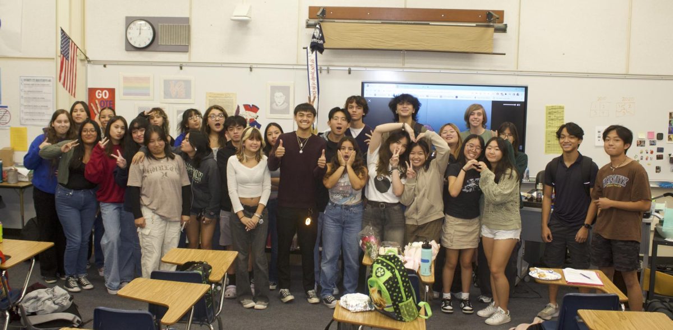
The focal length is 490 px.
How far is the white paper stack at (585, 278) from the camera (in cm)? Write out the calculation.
Endpoints: (563, 275), (600, 279)
Physical span ≈ 23.4 cm
Span in the image = √((600 - 563)² + (279 - 275)²) = 37 px
Depth = focal length × physical span / span in the image = 490 × 23.4 / 37 = 309.9 cm
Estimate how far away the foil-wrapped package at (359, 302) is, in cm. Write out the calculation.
Endpoints: (339, 304), (371, 301)
Physical span ≈ 16.4 cm
Span in the image = √((371 - 339)² + (304 - 301)²) = 32 px
Depth = focal length × physical span / span in the image = 490 × 16.4 / 32 = 251.1 cm
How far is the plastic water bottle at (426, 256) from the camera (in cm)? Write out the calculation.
Endpoints: (427, 241), (425, 276)
Physical span ≈ 21.9 cm
Span in the image = √((427 - 425)² + (276 - 241)²) = 35 px
Depth = focal length × physical span / span in the image = 490 × 21.9 / 35 = 306.6 cm
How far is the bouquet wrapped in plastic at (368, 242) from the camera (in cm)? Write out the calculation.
Endpoints: (365, 226), (374, 259)
Physical span ≈ 22.7 cm
Span in the image = √((374 - 365)² + (259 - 226)²) = 34 px
Depth = focal length × physical span / span in the image = 490 × 22.7 / 34 = 327.1 cm
